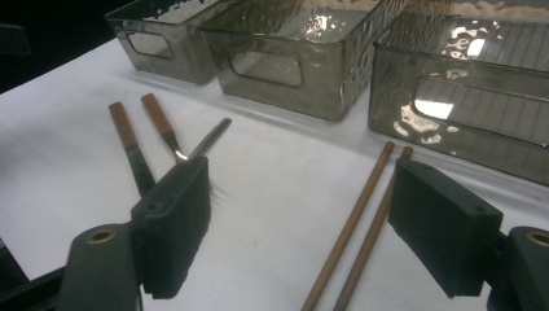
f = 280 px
Please estimate how far the spot at pixel (444, 20) lies from the knife near (130, 141). I need it in centimeters. Return JSON. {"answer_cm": 39.8}
Please estimate how far the spot at pixel (36, 97) lies from the spot at pixel (510, 56). I need it in centimeters. Return JSON. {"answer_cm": 59.7}
Please estimate how far the spot at pixel (396, 51) lies from the spot at pixel (306, 179). I need it in centimeters. Return JSON. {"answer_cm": 10.9}
Please estimate how far the spot at pixel (390, 128) lies from the spot at pixel (522, 115). I need it in centimeters. Return JSON. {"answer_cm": 8.3}
What's the distance from my viewpoint to the spot at pixel (510, 56)? I need it in centimeters. Return JSON. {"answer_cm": 28.6}
Camera-to-spot at pixel (306, 179) range? I need it in centimeters. Return JSON. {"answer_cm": 22.0}
How far does the camera sit from the spot at pixel (396, 51)? I need it in centimeters. Return JSON. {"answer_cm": 18.1}
Which object lies further away from the lens, the knife near (130, 141) or the spot at pixel (444, 20)? Return JSON. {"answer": "spot at pixel (444, 20)"}
